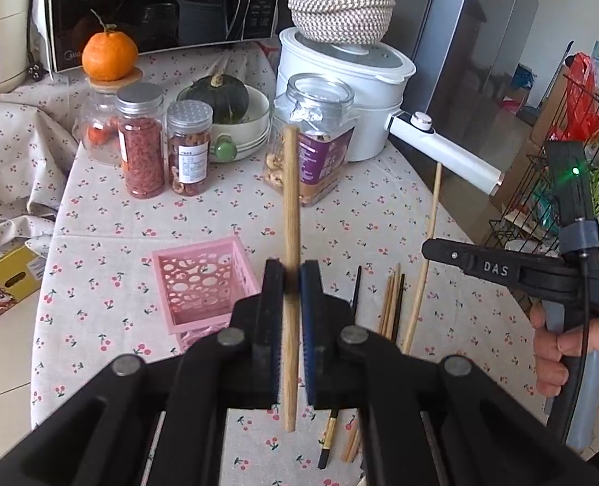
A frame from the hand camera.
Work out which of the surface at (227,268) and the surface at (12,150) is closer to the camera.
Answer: surface at (227,268)
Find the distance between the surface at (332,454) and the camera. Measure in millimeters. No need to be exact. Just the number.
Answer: 261
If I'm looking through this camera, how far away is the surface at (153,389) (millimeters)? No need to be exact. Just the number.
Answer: 69
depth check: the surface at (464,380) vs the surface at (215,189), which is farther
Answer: surface at (215,189)
